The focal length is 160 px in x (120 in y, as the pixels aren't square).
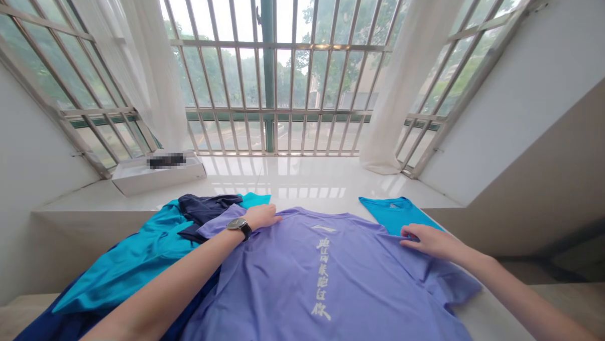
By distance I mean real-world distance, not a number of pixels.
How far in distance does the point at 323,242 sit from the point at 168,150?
1.317m

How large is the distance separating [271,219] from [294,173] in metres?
0.957

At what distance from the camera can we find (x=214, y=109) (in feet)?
3.093

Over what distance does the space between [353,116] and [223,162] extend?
1.094 m

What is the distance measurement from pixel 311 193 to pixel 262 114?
3.349ft

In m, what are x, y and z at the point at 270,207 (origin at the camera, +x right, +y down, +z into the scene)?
(-0.095, 0.140, 0.449)

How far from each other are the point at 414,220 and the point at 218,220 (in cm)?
59.5

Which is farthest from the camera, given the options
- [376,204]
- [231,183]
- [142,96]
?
[231,183]

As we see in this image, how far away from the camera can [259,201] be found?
1.854ft

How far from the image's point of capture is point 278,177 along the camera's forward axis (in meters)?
1.403

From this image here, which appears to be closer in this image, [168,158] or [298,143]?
[168,158]

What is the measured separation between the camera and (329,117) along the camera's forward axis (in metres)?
1.051

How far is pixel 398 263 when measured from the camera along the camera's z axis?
392 millimetres

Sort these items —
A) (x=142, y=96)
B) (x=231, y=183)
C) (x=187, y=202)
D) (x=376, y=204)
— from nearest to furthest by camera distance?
(x=187, y=202), (x=376, y=204), (x=142, y=96), (x=231, y=183)

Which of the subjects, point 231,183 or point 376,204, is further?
point 231,183

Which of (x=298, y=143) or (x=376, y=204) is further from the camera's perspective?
(x=298, y=143)

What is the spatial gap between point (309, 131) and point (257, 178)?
71.1cm

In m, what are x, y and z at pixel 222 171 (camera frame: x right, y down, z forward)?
(-0.708, 0.008, 1.313)

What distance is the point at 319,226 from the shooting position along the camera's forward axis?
0.486 meters

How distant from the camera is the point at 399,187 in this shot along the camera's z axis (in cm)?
105.6

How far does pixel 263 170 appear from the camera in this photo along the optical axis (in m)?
1.333

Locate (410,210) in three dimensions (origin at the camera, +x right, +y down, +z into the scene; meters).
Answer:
(0.372, 0.180, 0.581)

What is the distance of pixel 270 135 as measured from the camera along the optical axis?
45.20 inches
